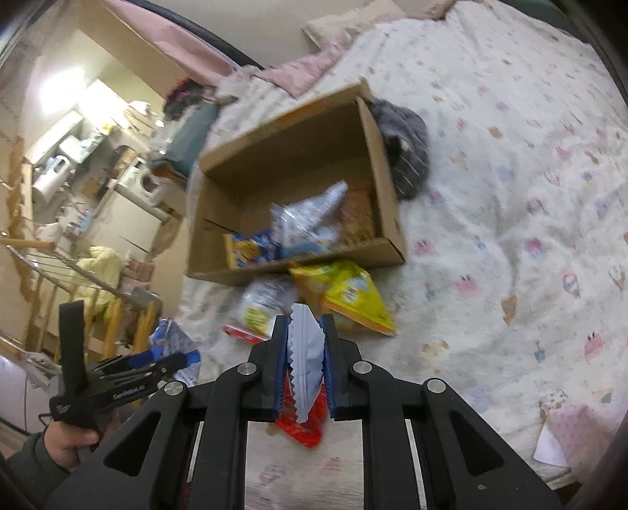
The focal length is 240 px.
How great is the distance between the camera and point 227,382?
67mm

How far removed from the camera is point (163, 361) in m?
0.209

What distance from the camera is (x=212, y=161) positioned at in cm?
38.9

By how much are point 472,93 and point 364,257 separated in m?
0.377

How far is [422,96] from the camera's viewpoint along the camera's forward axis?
34.4cm

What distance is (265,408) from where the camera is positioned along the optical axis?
61mm

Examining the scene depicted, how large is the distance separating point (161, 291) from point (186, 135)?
153.3 cm

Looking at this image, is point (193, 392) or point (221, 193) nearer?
point (193, 392)

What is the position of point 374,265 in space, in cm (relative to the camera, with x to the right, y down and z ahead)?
(7.4, 0.4, 24.8)

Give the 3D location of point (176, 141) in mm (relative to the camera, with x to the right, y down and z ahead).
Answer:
(-380, -356, 585)

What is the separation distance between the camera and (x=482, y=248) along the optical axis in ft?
0.661

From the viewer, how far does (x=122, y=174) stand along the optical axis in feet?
6.890

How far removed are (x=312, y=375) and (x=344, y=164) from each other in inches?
12.54

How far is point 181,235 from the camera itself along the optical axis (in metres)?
2.025

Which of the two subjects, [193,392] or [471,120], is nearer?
[193,392]

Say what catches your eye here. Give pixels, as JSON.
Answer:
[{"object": "bed", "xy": [510, 196]}]

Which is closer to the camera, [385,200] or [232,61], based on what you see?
[385,200]

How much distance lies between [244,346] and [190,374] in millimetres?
90
